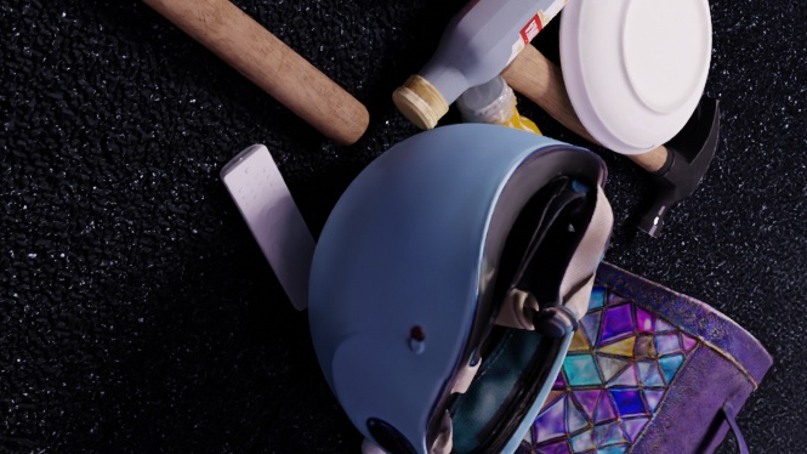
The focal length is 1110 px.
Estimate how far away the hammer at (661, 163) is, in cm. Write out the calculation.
Edge pixels: (529, 45), (676, 205)
True size parallel to the image plane ~ 17.9 cm
Size in pixels = sqrt((676 - 529)**2 + (205 - 45)**2) = 217 px
Depth = focal length * true size / size in pixels = 1110 * 17.9 / 217 = 91.6 cm
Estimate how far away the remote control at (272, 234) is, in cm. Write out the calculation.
Edge pixels: (226, 163), (306, 307)
True size parallel to the image plane ~ 10.7 cm
Size in pixels = sqrt((306 - 226)**2 + (307 - 163)**2) = 165 px
Depth = focal length * true size / size in pixels = 1110 * 10.7 / 165 = 72.0 cm
